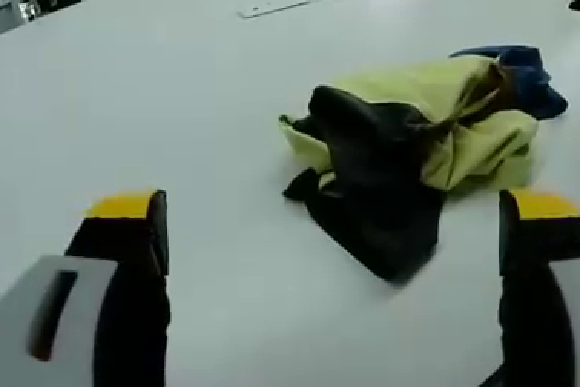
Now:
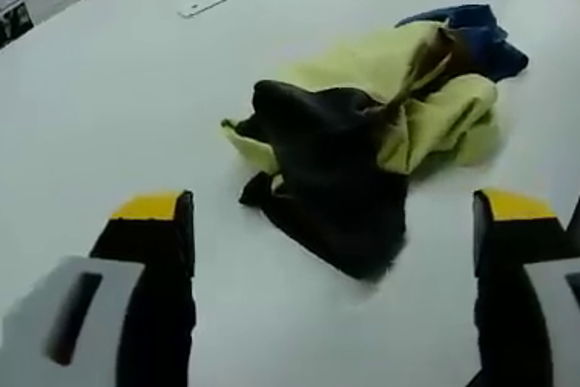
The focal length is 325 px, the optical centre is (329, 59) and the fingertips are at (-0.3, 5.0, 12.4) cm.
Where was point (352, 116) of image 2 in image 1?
[405, 129]
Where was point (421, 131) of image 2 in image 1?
[463, 154]
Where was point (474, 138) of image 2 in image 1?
[510, 167]
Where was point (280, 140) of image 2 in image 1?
[335, 141]
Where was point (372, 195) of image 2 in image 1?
[412, 204]
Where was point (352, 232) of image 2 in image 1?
[389, 236]
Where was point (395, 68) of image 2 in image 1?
[447, 93]
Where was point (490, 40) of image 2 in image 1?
[535, 81]
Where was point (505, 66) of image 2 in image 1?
[546, 108]
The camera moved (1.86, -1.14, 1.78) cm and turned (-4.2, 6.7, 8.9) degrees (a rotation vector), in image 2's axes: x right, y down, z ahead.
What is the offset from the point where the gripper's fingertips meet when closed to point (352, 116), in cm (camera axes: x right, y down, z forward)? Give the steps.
Match in image 1: (405, 129)
Lens distortion: too large to triangulate
Depth ≈ 21.2 cm
Right of the camera = (x − centre x) × depth / focal length = (352 − 329) × 21.2 / 325 = 1.5 cm
Down from the camera = (y − centre y) × depth / focal length = (116 − 59) × 21.2 / 325 = 3.7 cm
Offset = (right, down, depth) − fingertips = (1.5, 3.7, 21.2) − (-0.3, 5.0, 12.4) = (1.8, -1.3, 8.8) cm
Would the fingertips close on that exact spot? no
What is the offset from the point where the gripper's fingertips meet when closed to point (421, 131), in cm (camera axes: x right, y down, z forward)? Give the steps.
Match in image 1: (463, 154)
Lens distortion: too large to triangulate
Depth ≈ 22.5 cm
Right of the camera ≈ 6.7 cm
Down from the camera ≈ 5.2 cm
Offset = (right, down, depth) − fingertips = (6.7, 5.2, 22.5) − (-0.3, 5.0, 12.4) = (7.0, 0.2, 10.1) cm
Would the fingertips close on that exact spot? no
